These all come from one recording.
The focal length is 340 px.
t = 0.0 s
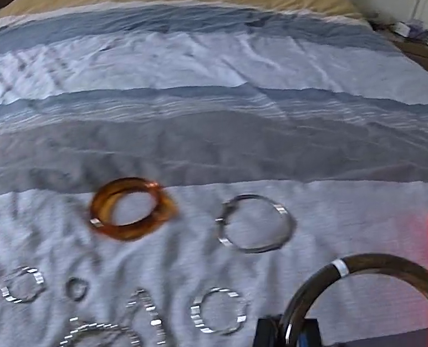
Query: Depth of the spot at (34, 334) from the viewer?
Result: Approximately 8.7 inches.
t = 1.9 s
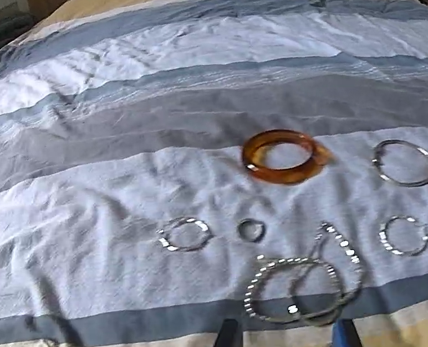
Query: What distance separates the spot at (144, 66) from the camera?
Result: Approximately 23.8 inches.
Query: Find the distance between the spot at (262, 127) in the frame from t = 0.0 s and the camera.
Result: Approximately 17.6 inches.
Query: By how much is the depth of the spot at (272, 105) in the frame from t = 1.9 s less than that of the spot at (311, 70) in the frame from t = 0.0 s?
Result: 9.3 inches.
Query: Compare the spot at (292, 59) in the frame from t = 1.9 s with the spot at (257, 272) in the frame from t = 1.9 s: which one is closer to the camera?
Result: The spot at (257, 272) in the frame from t = 1.9 s.
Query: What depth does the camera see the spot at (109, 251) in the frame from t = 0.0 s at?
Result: Approximately 11.4 inches.
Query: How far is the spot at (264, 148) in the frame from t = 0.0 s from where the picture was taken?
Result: Approximately 16.2 inches.
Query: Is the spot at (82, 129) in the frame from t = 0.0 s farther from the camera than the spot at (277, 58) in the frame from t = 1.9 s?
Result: No.
